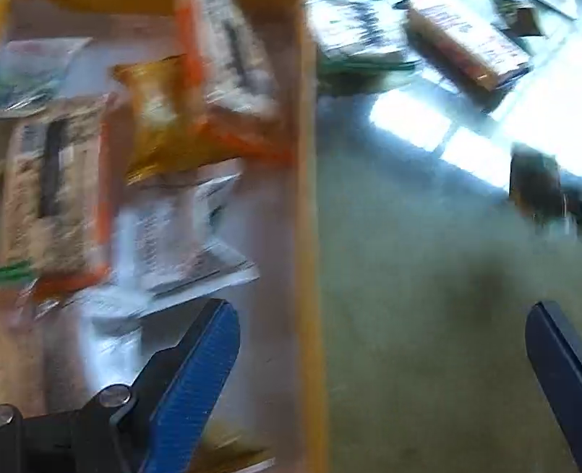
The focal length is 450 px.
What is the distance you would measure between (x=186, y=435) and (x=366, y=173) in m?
0.239

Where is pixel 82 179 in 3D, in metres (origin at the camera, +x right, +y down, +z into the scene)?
(-0.105, -0.025, 0.205)

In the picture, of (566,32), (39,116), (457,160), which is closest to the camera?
(39,116)

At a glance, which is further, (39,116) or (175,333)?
(39,116)

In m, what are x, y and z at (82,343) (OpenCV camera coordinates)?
(-0.086, 0.045, 0.165)

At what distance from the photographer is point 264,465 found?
159mm

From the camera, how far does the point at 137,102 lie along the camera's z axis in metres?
0.219

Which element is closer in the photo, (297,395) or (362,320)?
(297,395)

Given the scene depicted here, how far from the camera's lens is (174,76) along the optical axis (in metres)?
0.228

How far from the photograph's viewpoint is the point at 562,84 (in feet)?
1.191

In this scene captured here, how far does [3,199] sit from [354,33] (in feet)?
0.829

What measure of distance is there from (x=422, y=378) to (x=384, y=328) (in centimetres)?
3.7

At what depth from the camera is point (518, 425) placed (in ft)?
0.763

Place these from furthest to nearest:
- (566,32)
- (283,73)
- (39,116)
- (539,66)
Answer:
1. (566,32)
2. (539,66)
3. (283,73)
4. (39,116)

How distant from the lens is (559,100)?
352 mm

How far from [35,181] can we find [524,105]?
37.5 cm

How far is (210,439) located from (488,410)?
170mm

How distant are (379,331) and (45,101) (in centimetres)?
23.6

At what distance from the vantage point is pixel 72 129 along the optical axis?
0.216 metres

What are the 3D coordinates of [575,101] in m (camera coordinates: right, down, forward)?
(0.276, -0.130, 0.357)

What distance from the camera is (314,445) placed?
0.155 meters

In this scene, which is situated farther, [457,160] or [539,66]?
[539,66]

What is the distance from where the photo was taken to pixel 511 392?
242 millimetres
